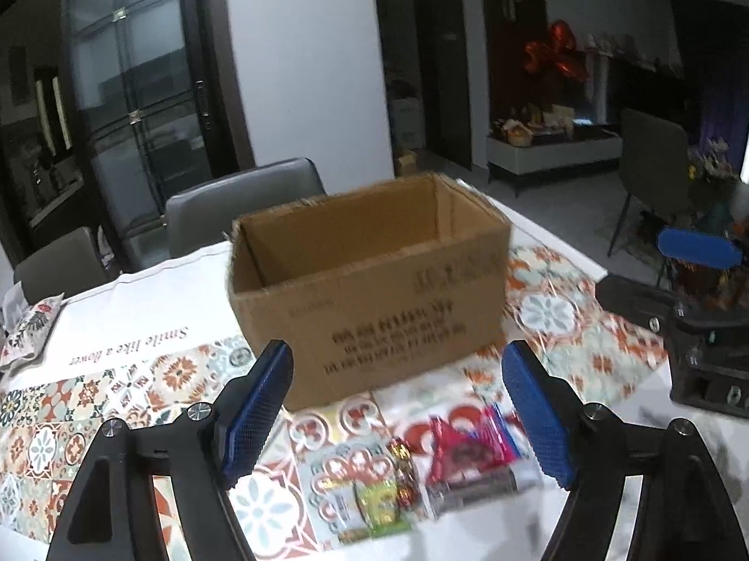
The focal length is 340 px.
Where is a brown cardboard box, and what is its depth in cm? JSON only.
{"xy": [381, 283], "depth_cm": 24.2}
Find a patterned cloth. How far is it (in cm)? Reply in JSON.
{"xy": [278, 490], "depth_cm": 22.3}
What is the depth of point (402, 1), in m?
2.83
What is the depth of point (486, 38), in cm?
202.1
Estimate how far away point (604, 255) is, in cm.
161.8
